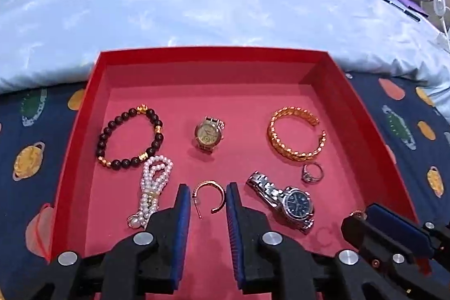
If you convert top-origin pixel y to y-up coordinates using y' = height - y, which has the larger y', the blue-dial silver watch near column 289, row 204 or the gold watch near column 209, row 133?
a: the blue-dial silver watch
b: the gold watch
b

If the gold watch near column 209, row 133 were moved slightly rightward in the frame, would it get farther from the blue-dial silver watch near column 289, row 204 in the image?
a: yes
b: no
b

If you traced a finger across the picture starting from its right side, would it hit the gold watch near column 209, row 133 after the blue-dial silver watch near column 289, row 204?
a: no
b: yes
b

